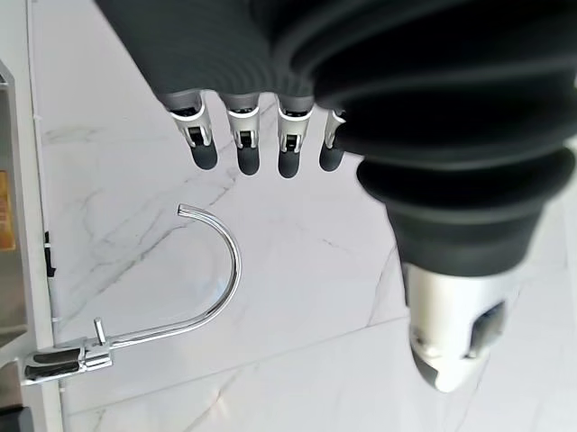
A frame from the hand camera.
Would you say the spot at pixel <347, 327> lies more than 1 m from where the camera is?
nope
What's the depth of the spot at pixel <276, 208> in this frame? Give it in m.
0.663
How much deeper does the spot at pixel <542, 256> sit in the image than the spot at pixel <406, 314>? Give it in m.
0.306
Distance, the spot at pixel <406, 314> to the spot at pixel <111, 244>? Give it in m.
0.751
